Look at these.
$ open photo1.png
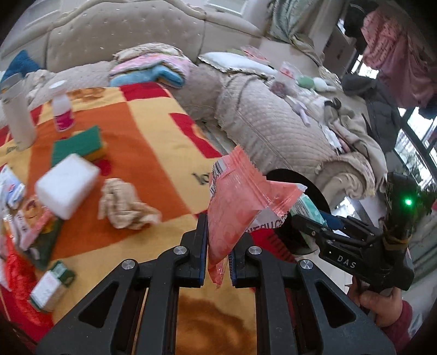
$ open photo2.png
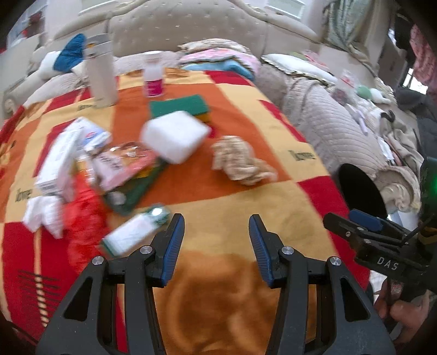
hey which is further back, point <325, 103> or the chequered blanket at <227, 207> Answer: Farther: point <325, 103>
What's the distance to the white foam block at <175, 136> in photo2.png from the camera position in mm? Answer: 177 millimeters, roughly.
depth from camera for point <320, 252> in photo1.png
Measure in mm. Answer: Close to 130 millimeters.
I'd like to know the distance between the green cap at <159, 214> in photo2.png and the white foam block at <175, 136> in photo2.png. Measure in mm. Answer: Best guess: 84 millimeters.
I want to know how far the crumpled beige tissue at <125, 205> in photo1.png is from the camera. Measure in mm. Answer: 170 millimeters, roughly.
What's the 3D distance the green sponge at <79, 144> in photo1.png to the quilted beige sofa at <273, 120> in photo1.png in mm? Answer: It comes to 859 millimeters.
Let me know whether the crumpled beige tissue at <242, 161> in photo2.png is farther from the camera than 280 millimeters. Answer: no
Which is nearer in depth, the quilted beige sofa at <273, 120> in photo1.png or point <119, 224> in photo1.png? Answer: Point <119, 224> in photo1.png is the nearer one.
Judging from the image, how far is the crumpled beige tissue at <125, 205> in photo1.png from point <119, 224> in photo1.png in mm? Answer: Looks like 25 millimeters.
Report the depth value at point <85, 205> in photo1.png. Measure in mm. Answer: Looks like 177 millimeters.
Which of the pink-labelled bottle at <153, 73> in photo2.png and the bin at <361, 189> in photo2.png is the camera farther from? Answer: The bin is further away.
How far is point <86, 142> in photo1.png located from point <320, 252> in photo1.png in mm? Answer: roughly 344 millimeters
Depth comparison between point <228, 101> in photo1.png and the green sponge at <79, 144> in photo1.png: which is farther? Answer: Probably point <228, 101> in photo1.png.
